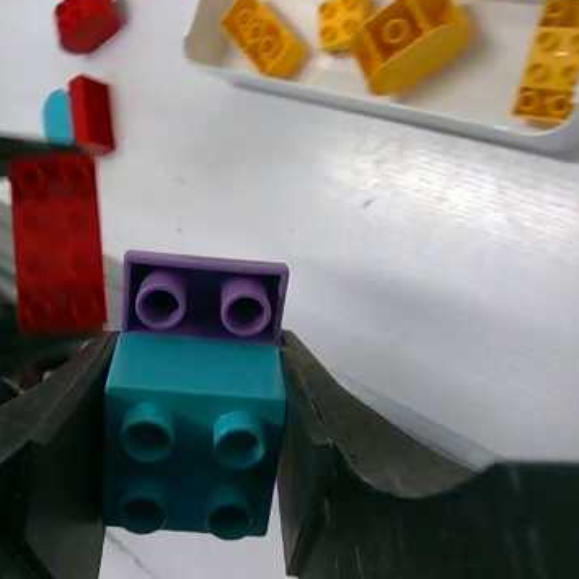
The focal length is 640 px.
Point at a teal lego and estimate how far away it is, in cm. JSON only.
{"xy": [194, 405], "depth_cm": 10.9}
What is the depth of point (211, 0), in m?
0.454
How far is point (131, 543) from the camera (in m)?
0.517
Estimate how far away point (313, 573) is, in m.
0.079
